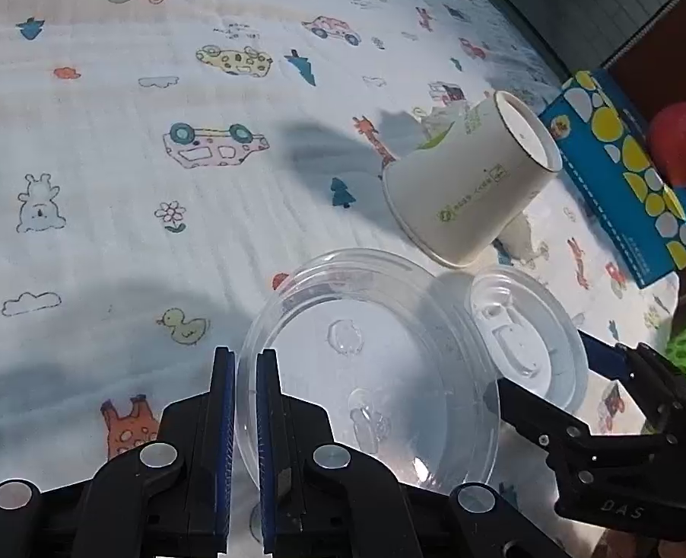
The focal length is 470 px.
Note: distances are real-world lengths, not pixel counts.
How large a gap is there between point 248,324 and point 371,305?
0.052 metres

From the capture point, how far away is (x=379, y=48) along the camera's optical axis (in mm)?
349

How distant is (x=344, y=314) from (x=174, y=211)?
86mm

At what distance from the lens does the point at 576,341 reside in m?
0.255

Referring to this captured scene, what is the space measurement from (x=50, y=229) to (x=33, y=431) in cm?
7.7

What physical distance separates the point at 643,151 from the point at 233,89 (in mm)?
404

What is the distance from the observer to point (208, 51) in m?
0.240

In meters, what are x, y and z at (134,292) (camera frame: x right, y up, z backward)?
(-0.077, -0.006, -0.162)

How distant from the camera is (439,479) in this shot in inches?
5.83

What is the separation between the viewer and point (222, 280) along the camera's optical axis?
186 mm

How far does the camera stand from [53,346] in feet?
0.448

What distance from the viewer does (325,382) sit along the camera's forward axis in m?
0.144

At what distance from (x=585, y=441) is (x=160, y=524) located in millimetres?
175

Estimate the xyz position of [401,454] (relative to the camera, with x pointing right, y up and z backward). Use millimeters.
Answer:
(21, -57, -146)

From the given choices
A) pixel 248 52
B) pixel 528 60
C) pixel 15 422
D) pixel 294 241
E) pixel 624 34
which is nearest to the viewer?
pixel 15 422

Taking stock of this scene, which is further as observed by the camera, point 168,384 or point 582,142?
point 582,142

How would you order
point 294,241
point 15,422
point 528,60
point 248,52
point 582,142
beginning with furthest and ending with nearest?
point 528,60, point 582,142, point 248,52, point 294,241, point 15,422

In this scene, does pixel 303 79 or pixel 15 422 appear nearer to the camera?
pixel 15 422

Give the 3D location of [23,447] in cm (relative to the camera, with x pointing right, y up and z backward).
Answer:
(-9.8, -5.7, -11.8)

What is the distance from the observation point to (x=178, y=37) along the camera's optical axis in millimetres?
231

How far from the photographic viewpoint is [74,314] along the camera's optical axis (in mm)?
145
